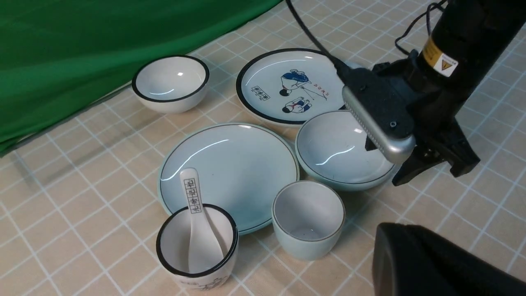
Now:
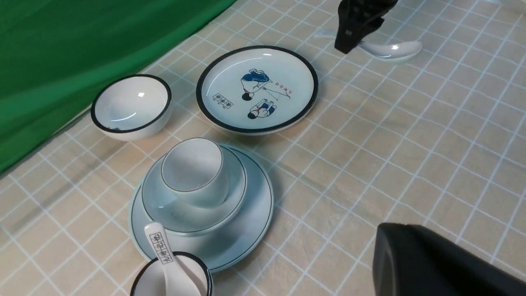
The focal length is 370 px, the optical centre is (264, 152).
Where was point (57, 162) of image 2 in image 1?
[93, 127]
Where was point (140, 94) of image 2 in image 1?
[180, 74]
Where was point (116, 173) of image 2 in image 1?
[148, 142]
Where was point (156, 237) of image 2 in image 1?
[189, 183]
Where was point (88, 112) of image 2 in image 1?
[126, 87]
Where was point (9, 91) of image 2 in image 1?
[59, 54]
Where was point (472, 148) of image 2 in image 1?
[499, 152]
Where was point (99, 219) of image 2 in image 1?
[128, 181]
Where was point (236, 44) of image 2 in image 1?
[272, 42]
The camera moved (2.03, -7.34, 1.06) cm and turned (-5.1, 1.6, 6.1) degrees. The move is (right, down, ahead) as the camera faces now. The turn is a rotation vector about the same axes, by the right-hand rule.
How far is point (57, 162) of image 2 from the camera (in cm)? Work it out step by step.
Same point in image 1: (93, 127)
Lens distortion: small
Without the rotation = (93, 127) rotated by (5.1, -1.6, -6.1) degrees = (75, 112)
Parallax in y = 112 - 162 = -50 px
Pixels from centre = 112 - 152 = -40 px
Depth = (focal length · move down - pixels from centre · move ahead) / parallax = (370 · (-7.34) - (-40) · 1.06) / (-50) = (-2715.8 - (-42.4)) / (-50) = -2673.4 / (-50) = 53.5 cm
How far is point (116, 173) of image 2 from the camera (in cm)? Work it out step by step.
Same point in image 1: (148, 142)
Lens distortion: small
Without the rotation = (148, 142) rotated by (5.1, -1.6, -6.1) degrees = (134, 122)
Parallax in y = 122 - 173 = -51 px
Pixels from centre = 122 - 152 = -30 px
Depth = (focal length · move down - pixels from centre · move ahead) / parallax = (370 · (-7.34) - (-30) · 1.06) / (-51) = (-2715.8 - (-31.8)) / (-51) = -2684 / (-51) = 52.6 cm
